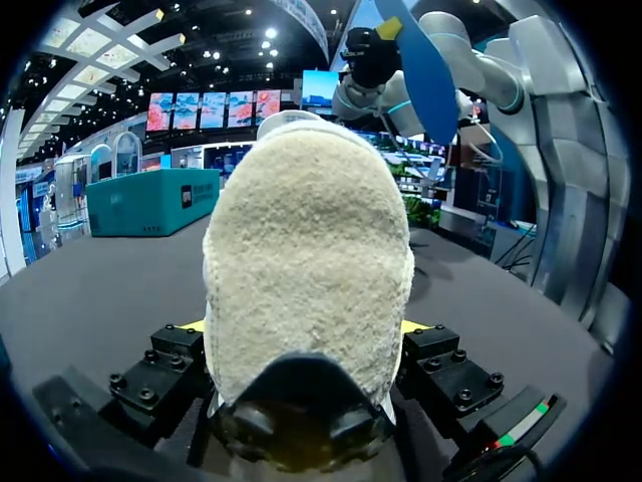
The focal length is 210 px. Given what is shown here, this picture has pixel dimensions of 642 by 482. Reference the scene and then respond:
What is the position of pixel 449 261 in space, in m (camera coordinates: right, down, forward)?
(0.216, 0.034, 0.289)

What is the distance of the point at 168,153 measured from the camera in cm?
414.6

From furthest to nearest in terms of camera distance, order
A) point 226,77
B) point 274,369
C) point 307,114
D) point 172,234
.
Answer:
point 226,77 > point 172,234 > point 307,114 > point 274,369

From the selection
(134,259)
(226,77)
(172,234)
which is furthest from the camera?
(226,77)

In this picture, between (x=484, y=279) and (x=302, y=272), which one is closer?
(x=302, y=272)

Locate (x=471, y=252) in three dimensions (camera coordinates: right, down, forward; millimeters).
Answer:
(307, 23, 331)

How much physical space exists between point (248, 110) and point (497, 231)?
5.386 meters

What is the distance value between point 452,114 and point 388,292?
0.909 feet

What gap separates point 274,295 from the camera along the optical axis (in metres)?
0.051

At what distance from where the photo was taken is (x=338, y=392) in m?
0.044

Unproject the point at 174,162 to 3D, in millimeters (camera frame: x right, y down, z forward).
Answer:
(-3574, -1989, 4271)

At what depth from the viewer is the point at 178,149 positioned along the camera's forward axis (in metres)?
4.202

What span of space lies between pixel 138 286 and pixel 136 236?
263mm

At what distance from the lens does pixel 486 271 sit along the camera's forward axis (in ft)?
0.815

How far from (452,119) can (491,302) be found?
0.755ft

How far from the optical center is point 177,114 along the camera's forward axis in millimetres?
3862

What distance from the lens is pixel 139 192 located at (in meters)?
0.321

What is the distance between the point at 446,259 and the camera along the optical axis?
298 millimetres

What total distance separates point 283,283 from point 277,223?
15mm

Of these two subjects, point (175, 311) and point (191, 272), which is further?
point (191, 272)

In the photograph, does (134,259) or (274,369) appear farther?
(134,259)

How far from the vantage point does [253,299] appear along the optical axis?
0.168ft

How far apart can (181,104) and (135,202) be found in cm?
571.0
